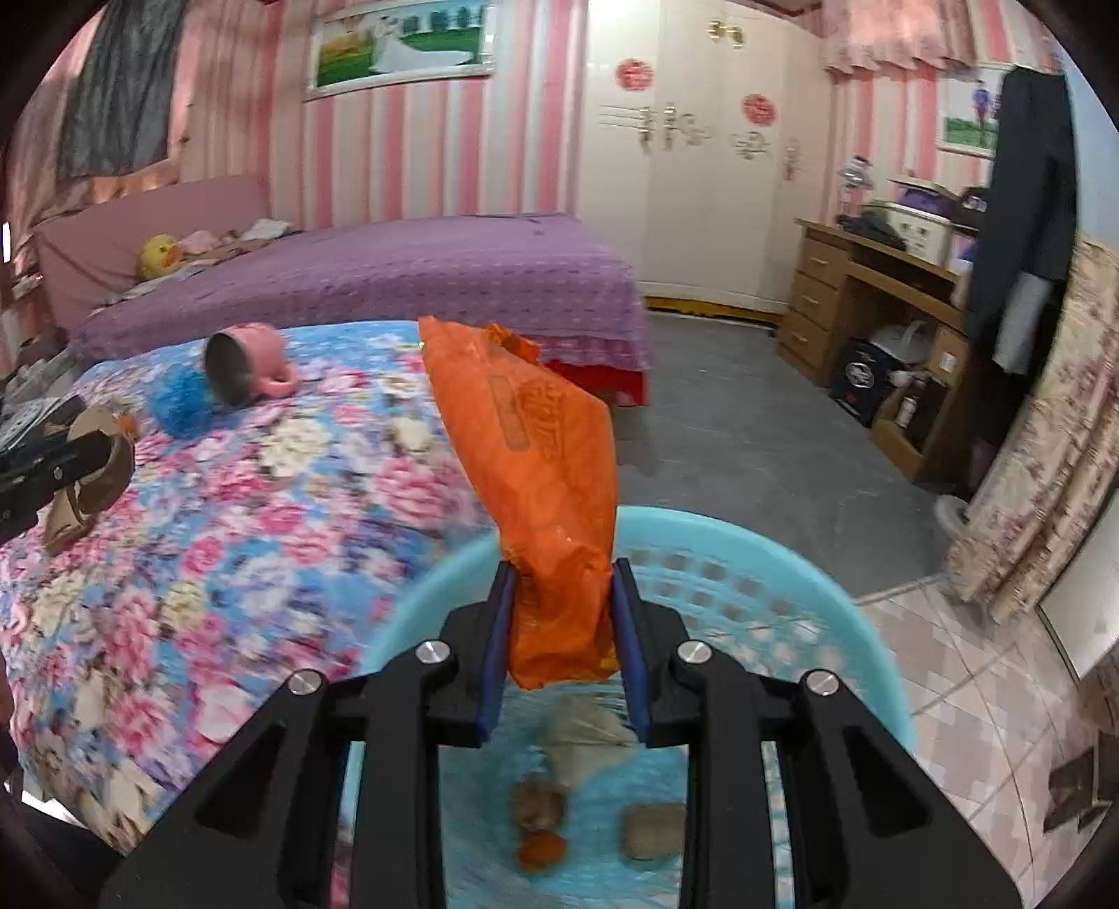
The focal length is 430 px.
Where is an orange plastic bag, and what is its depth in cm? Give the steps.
Pixel: (530, 437)
Edges: (485, 506), (615, 470)
Size in the image = √((615 - 485)² + (506 - 470)²) = 135 px
Actual size ≈ 4.1 cm
Distance = focal length × actual size / size in the image = 430 × 4.1 / 135 = 13.1 cm
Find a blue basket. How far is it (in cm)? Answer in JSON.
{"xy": [743, 594], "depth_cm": 23.5}
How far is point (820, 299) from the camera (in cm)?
163.1
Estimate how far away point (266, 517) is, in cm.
21.8
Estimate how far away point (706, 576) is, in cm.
24.4
